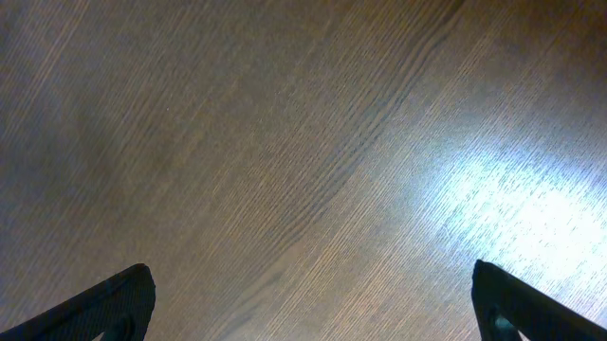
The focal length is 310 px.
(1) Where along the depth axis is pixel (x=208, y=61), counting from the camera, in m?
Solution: Relative to the camera, pixel (x=208, y=61) sits at a depth of 0.274 metres.
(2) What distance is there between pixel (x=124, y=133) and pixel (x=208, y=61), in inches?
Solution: Measured point to point, pixel (x=124, y=133) and pixel (x=208, y=61) are 4.0 inches apart.
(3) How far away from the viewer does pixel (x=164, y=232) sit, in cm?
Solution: From where the picture was taken, pixel (x=164, y=232) is about 28.8 centimetres away.
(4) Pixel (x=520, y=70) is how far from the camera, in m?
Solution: Pixel (x=520, y=70) sits 0.279 metres from the camera.
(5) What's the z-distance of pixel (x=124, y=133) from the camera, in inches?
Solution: The distance between the lens and pixel (x=124, y=133) is 11.0 inches.
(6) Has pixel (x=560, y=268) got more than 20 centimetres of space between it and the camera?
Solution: yes
